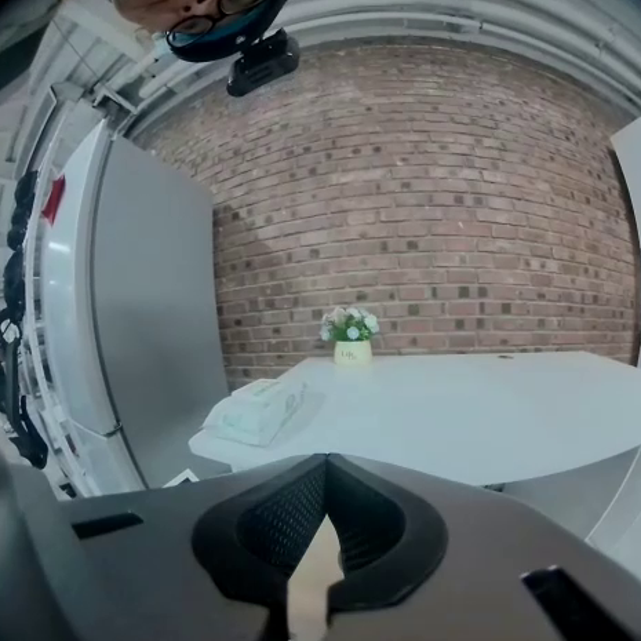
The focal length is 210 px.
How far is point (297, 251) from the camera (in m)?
0.750
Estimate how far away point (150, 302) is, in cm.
48.9
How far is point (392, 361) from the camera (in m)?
0.681
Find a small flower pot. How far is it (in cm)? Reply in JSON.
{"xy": [350, 352], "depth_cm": 64.6}
